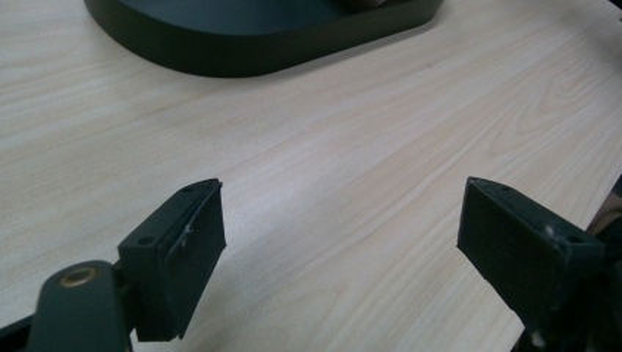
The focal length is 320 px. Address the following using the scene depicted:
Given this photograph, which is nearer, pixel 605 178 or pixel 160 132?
pixel 160 132

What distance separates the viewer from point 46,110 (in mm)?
143

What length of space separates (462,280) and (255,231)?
105 millimetres

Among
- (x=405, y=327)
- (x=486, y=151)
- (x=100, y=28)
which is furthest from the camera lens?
(x=486, y=151)

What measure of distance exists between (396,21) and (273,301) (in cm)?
21.0

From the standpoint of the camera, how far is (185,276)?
0.239ft

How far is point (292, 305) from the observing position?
0.432 ft

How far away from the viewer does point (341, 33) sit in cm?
20.2

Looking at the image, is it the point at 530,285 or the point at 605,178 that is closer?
the point at 530,285

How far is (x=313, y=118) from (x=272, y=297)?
10.0 centimetres

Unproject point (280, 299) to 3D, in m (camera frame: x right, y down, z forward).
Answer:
(-0.013, 0.051, 0.131)

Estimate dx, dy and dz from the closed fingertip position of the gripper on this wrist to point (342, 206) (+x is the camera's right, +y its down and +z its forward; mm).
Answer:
(6, 8, 47)

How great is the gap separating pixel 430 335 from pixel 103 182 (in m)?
0.157

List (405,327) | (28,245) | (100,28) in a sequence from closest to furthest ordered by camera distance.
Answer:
(28,245)
(405,327)
(100,28)

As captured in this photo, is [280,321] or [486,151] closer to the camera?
[280,321]

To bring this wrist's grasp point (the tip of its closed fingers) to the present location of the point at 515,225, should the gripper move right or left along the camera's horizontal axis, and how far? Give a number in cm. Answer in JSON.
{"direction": "right", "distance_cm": 3.8}

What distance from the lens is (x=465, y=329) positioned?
14.6cm

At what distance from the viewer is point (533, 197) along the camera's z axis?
20.1 centimetres

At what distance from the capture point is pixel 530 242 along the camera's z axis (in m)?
0.070

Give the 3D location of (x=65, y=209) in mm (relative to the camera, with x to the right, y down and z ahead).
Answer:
(-98, 13, 126)

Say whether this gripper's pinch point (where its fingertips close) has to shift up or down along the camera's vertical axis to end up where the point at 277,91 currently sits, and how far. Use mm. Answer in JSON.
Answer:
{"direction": "up", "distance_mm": 57}

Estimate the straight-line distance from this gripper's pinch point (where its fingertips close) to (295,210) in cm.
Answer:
4.4

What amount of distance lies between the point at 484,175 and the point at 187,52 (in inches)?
7.35

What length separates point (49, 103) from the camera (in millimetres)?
145

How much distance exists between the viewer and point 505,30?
0.997 ft

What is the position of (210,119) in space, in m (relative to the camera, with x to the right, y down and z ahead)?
(-0.052, -0.029, 0.164)
